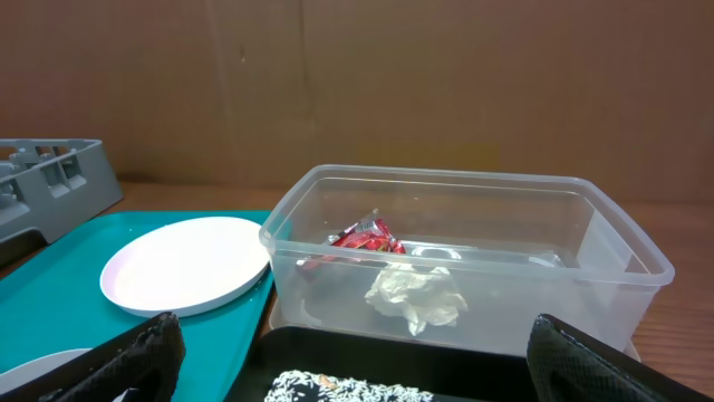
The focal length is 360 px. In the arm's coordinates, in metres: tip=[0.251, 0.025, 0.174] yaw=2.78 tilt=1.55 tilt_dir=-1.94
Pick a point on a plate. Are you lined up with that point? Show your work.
Plate: pixel (184, 262)
Spot straight below the gripper: below the image
Offset right in the image: about -0.208 m
Offset up in the image: about 0.287 m
Image right, in the arm's axes = (cos(yaw), sin(yaw)) = (cos(2.78), sin(2.78)) = (-0.935, 0.354)
Image up, in the arm's axes = (-sin(yaw), cos(yaw)) = (-0.354, -0.935)
Move = offset right * image right + offset up * image up = -0.208 * (-0.935, 0.354) + 0.287 * (-0.354, -0.935) = (0.093, -0.342) m
Goal = tip + move = (0.251, 0.025) + (0.093, -0.342) = (0.344, -0.317) m
Distance to move = sqrt(0.093^2 + (-0.342)^2) = 0.354 m
Lined up (within 0.02 m)? 0.354 >= 0.02, so no
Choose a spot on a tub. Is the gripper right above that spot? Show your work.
Tub: pixel (469, 278)
Spot straight below the gripper: below the image
Offset right in the image: about 0.085 m
Offset up in the image: about 0.152 m
Image right, in the arm's axes = (cos(yaw), sin(yaw)) = (cos(2.78), sin(2.78)) = (-0.935, 0.354)
Image up, in the arm's axes = (-sin(yaw), cos(yaw)) = (-0.354, -0.935)
Move = offset right * image right + offset up * image up = 0.085 * (-0.935, 0.354) + 0.152 * (-0.354, -0.935) = (-0.133, -0.112) m
Goal = tip + move = (0.251, 0.025) + (-0.133, -0.112) = (0.118, -0.087) m
Distance to move = sqrt((-0.133)^2 + (-0.112)^2) = 0.174 m
Lined up (within 0.02 m)? 0.174 >= 0.02, so no
